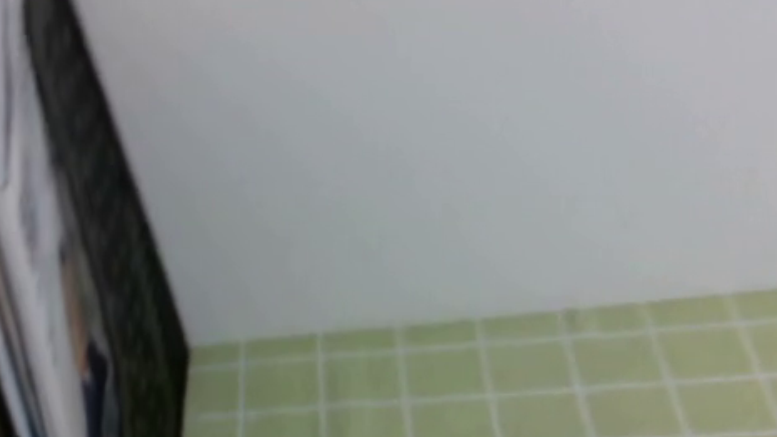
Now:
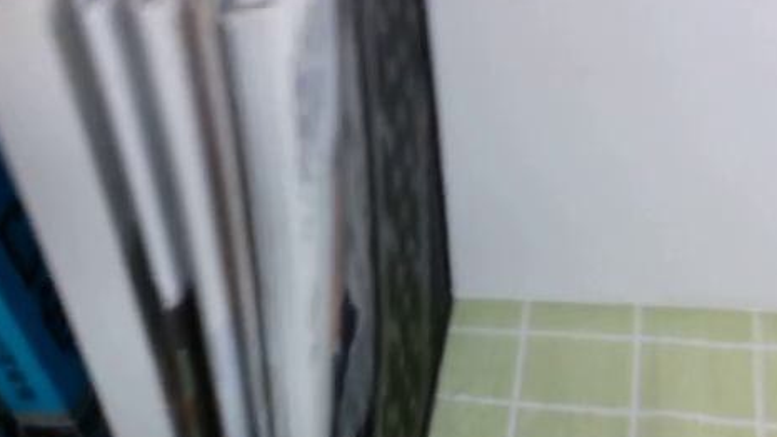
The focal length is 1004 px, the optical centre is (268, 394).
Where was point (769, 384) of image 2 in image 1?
[409, 371]
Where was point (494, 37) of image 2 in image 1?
[169, 158]
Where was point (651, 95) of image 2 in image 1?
[282, 185]
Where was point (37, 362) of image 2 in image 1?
out of view
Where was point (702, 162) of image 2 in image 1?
[330, 225]
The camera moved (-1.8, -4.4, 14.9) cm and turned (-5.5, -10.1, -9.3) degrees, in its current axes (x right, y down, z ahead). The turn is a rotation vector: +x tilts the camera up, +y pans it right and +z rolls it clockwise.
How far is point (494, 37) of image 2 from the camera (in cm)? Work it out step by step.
In image 1: (169, 158)
Lens distortion: small
Corrected for the turn = (169, 158) rotated by (5.5, 10.1, 9.3) degrees = (394, 54)
Disparity in x = 394 - 494 = -100 px
Pixels from centre = 394 - 268 = 126 px
Depth = (focal length × move right - pixels from centre × move ahead) / disparity = (1004 × (-1.8) - 126 × 14.9) / (-100) = (-1807.2 - 1877.4) / (-100) = -3684.6 / (-100) = 36.8 cm
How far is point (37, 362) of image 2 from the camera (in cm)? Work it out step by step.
In image 1: out of view, so can't triangulate
Depth ≈ 27.0 cm
